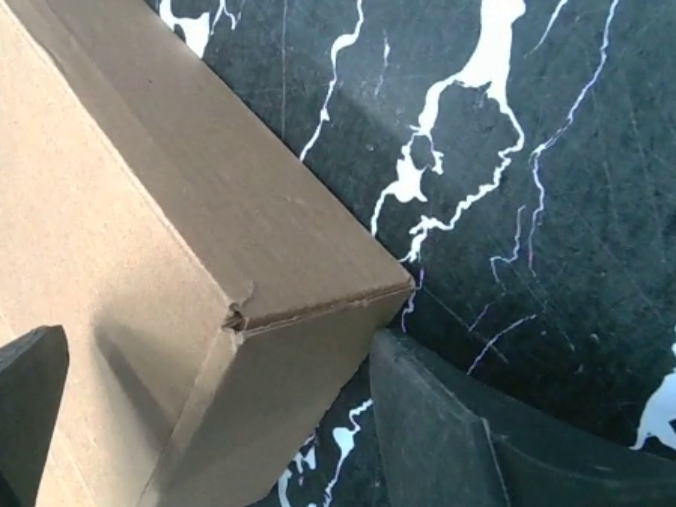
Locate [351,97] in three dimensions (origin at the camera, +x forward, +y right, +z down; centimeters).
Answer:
(15.5, 0.3, -3.7)

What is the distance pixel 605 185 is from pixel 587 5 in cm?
3.1

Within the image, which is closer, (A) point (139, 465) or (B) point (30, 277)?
(A) point (139, 465)

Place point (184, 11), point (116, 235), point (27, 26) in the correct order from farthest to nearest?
point (184, 11) → point (27, 26) → point (116, 235)

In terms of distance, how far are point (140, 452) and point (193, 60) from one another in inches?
4.36

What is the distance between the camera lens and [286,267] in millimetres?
130

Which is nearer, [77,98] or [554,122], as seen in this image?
[554,122]

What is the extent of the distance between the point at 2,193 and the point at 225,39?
7.9cm

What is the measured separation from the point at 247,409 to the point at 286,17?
3.83 inches

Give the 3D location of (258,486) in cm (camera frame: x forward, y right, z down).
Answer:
(18.2, -2.3, 6.6)

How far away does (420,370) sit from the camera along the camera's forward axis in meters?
0.113

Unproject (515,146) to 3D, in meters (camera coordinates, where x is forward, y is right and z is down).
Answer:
(0.130, 0.033, -0.020)

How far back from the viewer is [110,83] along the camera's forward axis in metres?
0.157

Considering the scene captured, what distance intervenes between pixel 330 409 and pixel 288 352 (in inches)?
1.90

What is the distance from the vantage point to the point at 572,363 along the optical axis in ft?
0.419

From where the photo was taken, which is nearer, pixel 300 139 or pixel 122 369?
pixel 122 369

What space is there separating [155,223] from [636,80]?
0.089m

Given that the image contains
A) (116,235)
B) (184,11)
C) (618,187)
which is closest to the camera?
(618,187)

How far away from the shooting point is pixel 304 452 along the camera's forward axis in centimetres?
18.2

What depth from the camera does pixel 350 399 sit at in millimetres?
167

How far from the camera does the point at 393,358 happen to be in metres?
0.127

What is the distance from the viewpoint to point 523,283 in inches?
5.21

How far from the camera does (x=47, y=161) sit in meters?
0.159
